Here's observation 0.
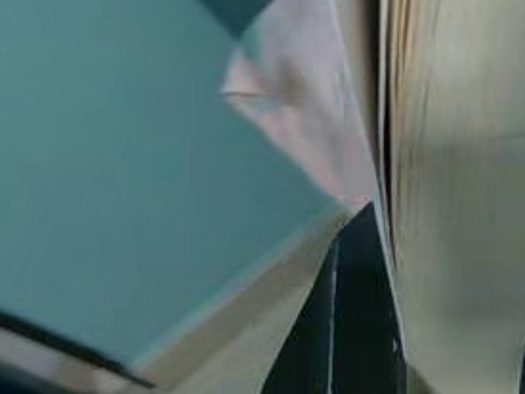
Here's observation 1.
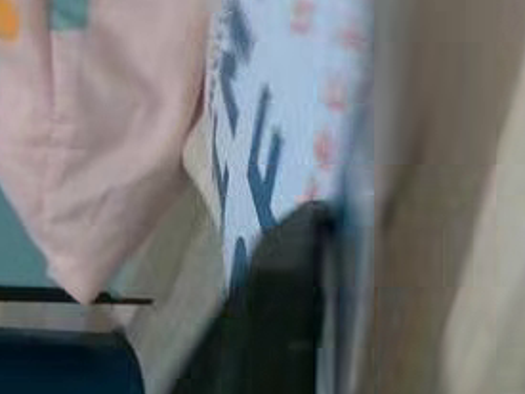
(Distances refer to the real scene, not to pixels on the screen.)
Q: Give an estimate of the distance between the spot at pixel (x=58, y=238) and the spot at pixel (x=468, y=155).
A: 25.9 centimetres
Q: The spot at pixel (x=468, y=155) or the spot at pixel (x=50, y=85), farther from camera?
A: The spot at pixel (x=50, y=85)
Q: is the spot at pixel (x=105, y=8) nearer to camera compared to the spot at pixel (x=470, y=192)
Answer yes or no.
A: No
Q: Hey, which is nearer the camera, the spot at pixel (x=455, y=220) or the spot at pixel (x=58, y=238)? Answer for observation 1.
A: The spot at pixel (x=455, y=220)
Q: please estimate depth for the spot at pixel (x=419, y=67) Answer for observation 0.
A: 6.1 centimetres
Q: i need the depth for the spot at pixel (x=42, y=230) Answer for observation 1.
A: 32.3 centimetres
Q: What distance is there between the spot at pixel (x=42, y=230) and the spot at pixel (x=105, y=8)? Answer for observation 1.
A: 9.0 centimetres
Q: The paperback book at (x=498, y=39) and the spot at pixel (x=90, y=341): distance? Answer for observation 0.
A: 95.3 centimetres
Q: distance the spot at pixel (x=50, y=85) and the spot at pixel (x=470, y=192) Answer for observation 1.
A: 25.0 centimetres
